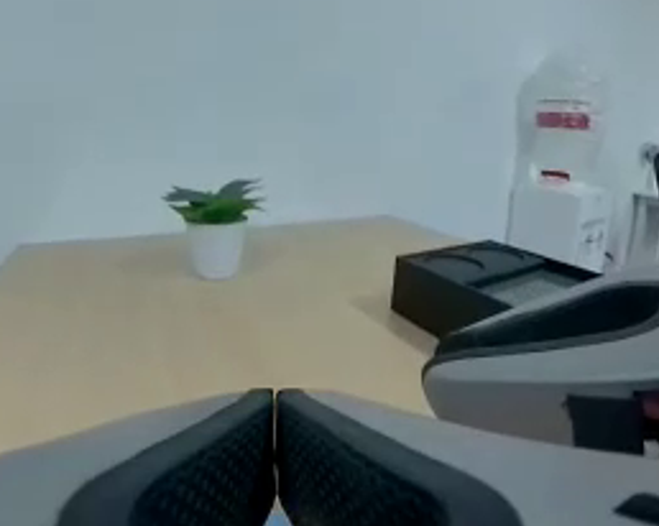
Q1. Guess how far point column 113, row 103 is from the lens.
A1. 28.1 inches

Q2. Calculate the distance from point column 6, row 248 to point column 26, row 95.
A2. 13.8 inches

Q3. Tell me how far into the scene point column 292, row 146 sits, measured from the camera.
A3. 37.7 inches

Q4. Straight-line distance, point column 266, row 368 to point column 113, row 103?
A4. 27.0 inches

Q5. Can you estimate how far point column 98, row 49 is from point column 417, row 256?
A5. 30.3 inches

